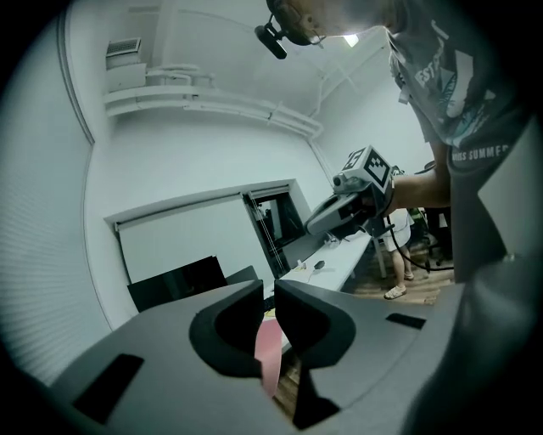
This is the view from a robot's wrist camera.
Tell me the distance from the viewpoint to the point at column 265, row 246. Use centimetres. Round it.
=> It's about 145 cm away.
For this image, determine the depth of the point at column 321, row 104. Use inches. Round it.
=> Close to 91 in.
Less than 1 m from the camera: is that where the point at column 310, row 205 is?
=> No.
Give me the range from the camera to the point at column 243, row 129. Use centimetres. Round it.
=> About 172 cm.
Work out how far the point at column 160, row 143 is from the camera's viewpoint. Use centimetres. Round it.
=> Maybe 100 cm.
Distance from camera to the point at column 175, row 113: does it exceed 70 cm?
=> Yes.
